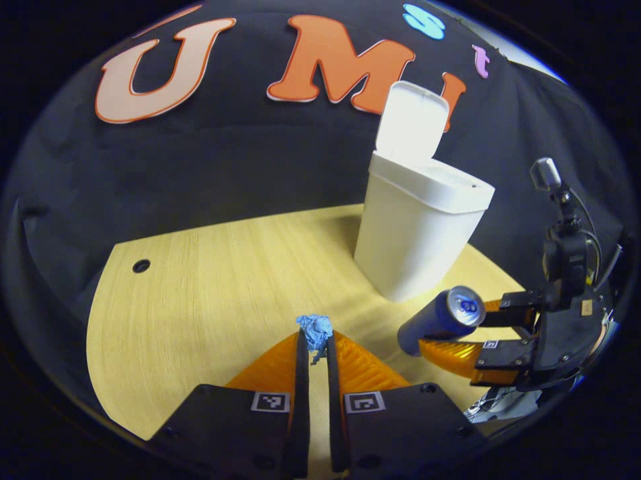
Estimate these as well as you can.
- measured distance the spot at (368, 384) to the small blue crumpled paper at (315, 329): 2.3in
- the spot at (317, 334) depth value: 4.8in
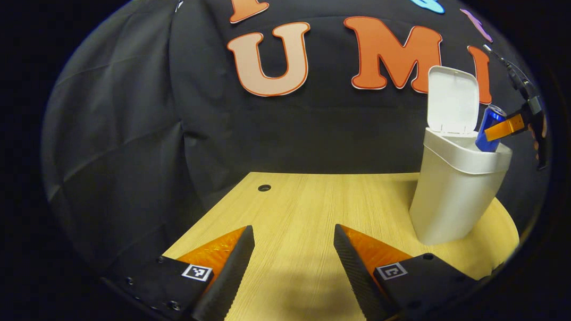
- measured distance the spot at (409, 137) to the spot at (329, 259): 17.1in
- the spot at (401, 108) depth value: 14.9in
